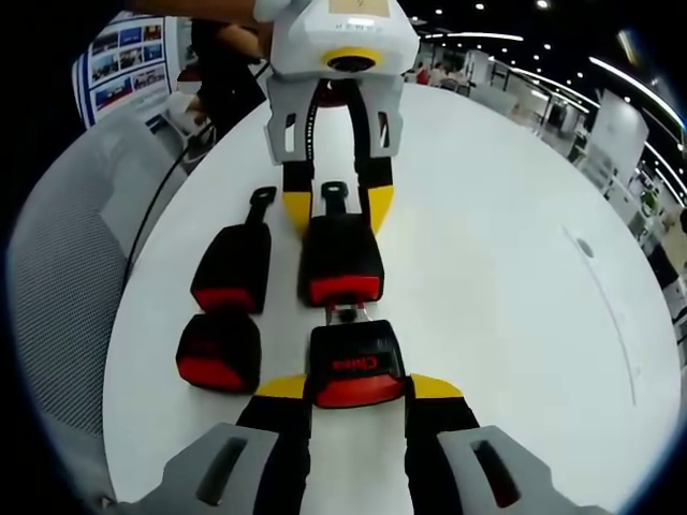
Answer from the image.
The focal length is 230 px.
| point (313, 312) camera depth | 15.6 centimeters |
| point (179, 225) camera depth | 21.3 centimeters |
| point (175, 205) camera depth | 24.0 centimeters |
